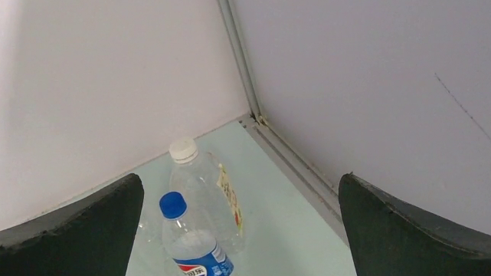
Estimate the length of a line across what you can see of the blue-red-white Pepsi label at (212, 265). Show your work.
Real span ≈ 6.5 cm
Edge pixels: (185, 275), (229, 260)
Span in pixels = √((229 - 185)² + (275 - 260)²) = 46 px
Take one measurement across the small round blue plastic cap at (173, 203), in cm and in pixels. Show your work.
Real span ≈ 3.4 cm
Edge pixels: (161, 210), (184, 199)
Span in pixels = √((184 - 161)² + (210 - 199)²) = 25 px
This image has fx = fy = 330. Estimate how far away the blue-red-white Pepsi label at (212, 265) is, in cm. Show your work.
Distance from the camera = focal length · real span / span in pixels = 330 · 6.5 / 46 = 46.6 cm
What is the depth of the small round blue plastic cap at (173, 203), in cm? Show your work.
Distance from the camera = focal length · real span / span in pixels = 330 · 3.4 / 25 = 44.9 cm
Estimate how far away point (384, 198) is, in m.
0.11
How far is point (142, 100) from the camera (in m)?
0.83
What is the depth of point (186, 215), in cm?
45.8
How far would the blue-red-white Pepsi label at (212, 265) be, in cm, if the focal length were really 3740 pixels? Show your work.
Distance from the camera = focal length · real span / span in pixels = 3740 · 6.5 / 46 = 528.5 cm
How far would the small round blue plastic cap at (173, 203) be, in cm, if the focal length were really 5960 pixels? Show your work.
Distance from the camera = focal length · real span / span in pixels = 5960 · 3.4 / 25 = 810.6 cm
